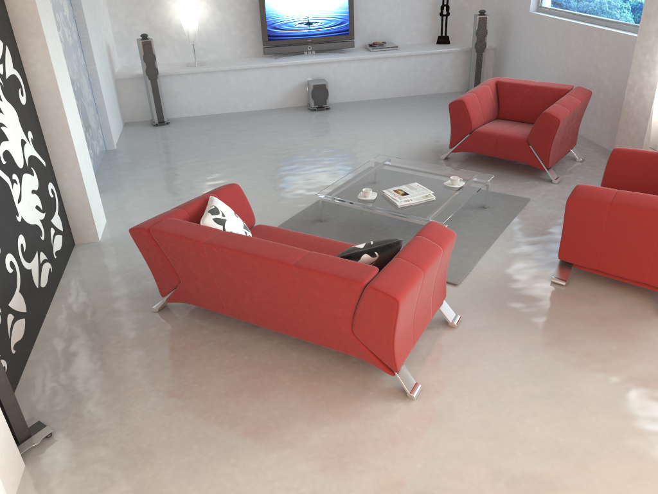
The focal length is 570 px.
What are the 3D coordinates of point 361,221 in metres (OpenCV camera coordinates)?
(0.28, -0.22, 4.97)

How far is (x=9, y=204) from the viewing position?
11.6 ft

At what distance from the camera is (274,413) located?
304 cm

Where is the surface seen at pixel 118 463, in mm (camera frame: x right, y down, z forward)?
(-1029, 1058, 2787)

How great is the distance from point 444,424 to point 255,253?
1327mm

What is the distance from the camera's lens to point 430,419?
296 cm

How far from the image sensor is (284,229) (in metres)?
4.05

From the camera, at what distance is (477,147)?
231 inches

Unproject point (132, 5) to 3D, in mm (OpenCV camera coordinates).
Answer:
(-2721, -3345, 7900)

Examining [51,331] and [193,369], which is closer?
[193,369]

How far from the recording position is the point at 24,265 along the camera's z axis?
3.66 metres

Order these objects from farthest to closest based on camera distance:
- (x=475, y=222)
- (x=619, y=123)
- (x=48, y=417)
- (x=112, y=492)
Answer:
(x=619, y=123) → (x=475, y=222) → (x=48, y=417) → (x=112, y=492)

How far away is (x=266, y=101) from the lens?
8280 mm

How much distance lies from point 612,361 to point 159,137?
5940 millimetres

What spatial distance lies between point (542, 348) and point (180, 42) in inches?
272

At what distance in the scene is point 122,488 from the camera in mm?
2660

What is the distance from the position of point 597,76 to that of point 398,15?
3437mm

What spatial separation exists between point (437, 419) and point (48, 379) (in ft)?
7.38

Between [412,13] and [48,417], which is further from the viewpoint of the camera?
[412,13]

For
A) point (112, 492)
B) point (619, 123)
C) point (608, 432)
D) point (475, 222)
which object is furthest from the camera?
point (619, 123)

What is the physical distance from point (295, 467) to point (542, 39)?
21.5 feet

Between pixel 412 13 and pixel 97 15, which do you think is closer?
pixel 97 15

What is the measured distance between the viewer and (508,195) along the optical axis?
5320 mm
